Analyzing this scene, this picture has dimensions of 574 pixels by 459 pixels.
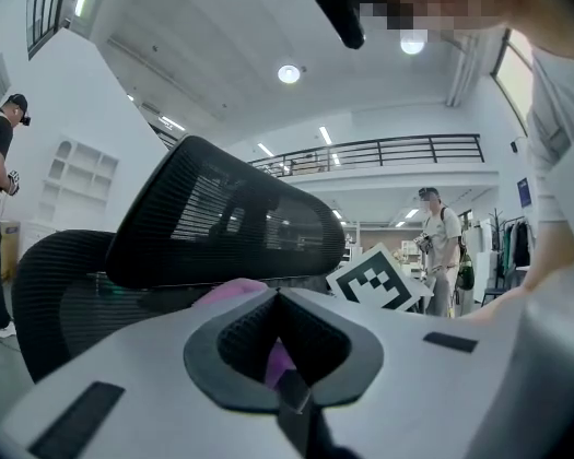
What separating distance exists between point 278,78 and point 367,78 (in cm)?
232.6

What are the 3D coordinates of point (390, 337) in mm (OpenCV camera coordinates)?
(41, 44, 55)

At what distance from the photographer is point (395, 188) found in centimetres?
306.3

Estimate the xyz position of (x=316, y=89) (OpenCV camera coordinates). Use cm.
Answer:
(82.8, -365.1, 338.3)

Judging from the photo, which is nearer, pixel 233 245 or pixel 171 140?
pixel 233 245

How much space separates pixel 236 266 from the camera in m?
0.191

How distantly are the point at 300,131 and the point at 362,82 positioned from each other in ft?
7.239

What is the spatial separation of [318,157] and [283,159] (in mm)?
1123

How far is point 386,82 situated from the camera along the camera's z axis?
2746 mm

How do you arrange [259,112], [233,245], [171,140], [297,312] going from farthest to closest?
[259,112] → [171,140] → [233,245] → [297,312]

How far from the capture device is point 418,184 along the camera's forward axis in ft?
9.030

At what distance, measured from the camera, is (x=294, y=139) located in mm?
4632

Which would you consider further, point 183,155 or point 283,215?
point 283,215

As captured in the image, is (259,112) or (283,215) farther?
(259,112)

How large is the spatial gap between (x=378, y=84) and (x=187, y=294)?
5079mm

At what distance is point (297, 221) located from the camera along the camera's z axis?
10.30 inches

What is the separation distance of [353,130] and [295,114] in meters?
1.734

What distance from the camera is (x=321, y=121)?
396.4 cm

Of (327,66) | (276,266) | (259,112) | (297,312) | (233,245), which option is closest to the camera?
(297,312)

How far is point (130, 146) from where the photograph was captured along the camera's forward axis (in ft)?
5.127

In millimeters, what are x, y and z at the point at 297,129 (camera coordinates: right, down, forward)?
(356, -2988, 4380)

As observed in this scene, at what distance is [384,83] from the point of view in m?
2.783

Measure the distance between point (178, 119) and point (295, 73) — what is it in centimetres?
469.5
